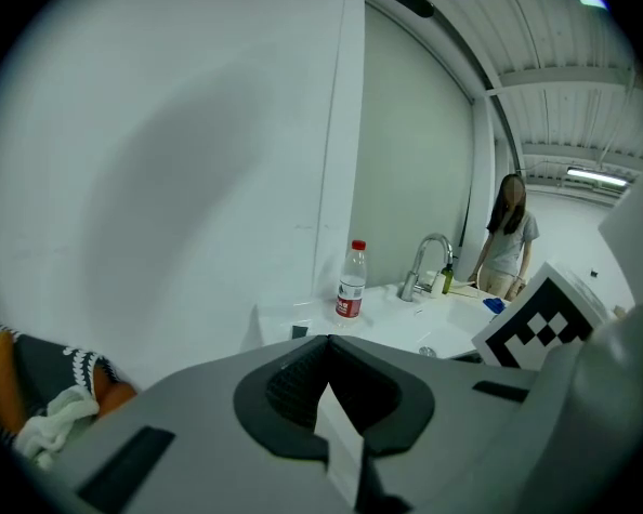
Question: How far is point (309,167) from where the picture was taken, in cm?
Answer: 37.5

Question: How far is point (188,310) from where the picture was taken, in cm?
Answer: 34.2

Question: How far is point (222,303) from where the picture was taken, in cm?
Answer: 37.4

Question: How far is point (375,193) from where the picture was taken, in cm?
Answer: 73.1

Question: How far is point (477,304) from where the picture was taken, in cm?
Answer: 60.1

Question: How far is point (265,226) from where the picture was taken, in cm?
Answer: 37.4

Question: Point (238,214) is how far from point (222,303), in cm?
Answer: 22.5

